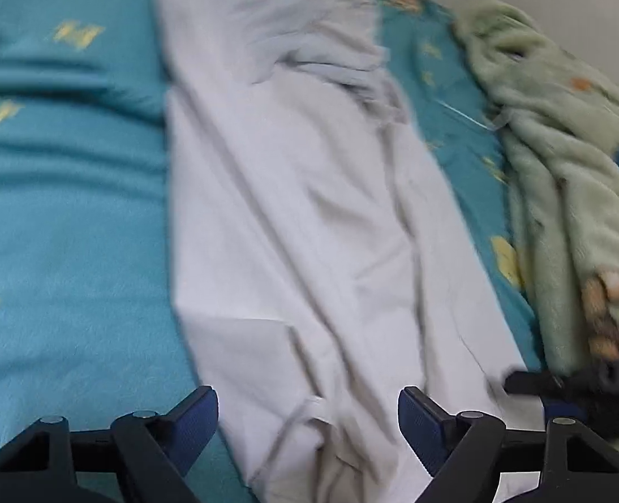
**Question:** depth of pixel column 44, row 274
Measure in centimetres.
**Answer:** Around 18.0 cm

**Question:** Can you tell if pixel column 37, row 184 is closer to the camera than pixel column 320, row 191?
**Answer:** Yes

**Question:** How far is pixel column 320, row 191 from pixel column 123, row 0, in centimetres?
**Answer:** Around 29.9 cm

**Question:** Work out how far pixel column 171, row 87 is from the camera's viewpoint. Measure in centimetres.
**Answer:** Around 27.3 cm

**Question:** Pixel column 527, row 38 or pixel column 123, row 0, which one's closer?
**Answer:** Pixel column 123, row 0

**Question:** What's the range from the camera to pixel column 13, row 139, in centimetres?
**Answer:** Around 20.5 cm

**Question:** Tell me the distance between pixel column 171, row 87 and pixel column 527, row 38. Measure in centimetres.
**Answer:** Around 83.1 cm

